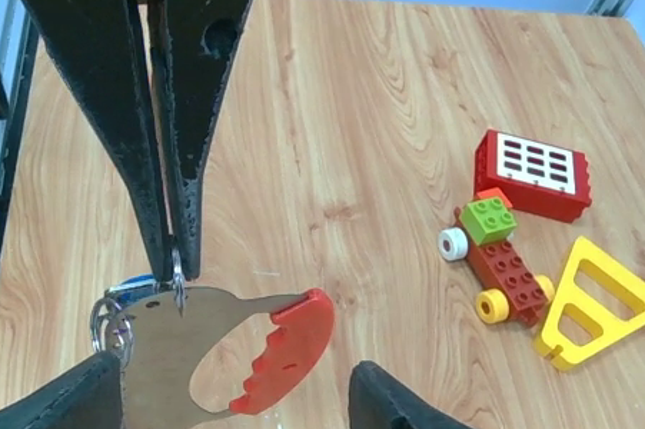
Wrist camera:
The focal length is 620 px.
The forward distance from the fingertips along the tool axis to the green block is 0.288 m.
Seen from the wrist camera, the green block is offset from the fingertips by 0.191 m to the right.
